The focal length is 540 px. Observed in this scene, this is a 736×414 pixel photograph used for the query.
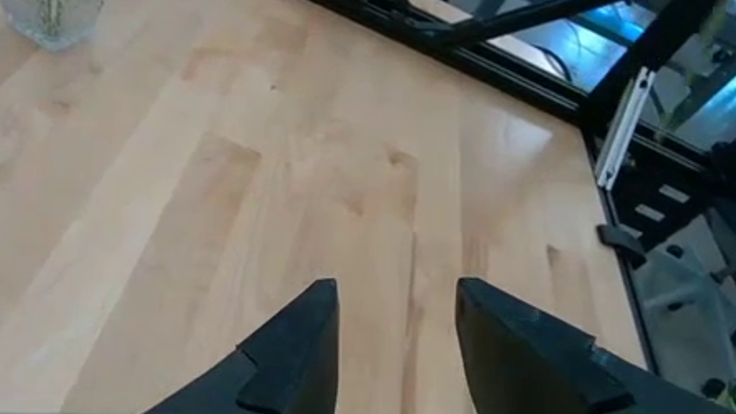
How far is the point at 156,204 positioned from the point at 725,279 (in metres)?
2.180

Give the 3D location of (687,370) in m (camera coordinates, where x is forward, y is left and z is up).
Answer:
(1.822, -1.068, -0.548)

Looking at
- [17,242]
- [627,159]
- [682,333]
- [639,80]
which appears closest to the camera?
[17,242]

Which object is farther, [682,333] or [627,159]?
[682,333]

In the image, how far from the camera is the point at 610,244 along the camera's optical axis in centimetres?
57.8

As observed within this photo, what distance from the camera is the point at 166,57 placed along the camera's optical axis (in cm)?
46.9

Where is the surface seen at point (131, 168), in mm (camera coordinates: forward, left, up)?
(377, 169, 28)

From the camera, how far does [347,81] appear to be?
0.566 m

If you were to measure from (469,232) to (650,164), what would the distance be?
0.410m

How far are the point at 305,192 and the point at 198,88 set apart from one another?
0.135 meters

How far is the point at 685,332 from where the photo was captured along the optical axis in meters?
1.949

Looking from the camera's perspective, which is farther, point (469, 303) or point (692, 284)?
point (692, 284)

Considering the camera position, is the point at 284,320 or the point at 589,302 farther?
the point at 589,302

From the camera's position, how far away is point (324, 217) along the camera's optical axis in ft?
1.399

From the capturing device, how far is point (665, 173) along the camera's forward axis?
0.766m

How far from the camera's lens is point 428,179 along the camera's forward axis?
20.37 inches

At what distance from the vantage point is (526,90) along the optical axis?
0.706m

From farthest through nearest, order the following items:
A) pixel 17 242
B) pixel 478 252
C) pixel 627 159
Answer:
pixel 627 159 → pixel 478 252 → pixel 17 242

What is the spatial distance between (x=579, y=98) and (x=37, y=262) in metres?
0.670

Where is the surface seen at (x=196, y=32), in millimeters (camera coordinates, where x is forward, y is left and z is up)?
(511, 165, 168)

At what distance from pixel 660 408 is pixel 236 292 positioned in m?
0.317

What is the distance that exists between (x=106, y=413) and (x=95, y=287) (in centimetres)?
7.6

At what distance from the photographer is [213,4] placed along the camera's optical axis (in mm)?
553
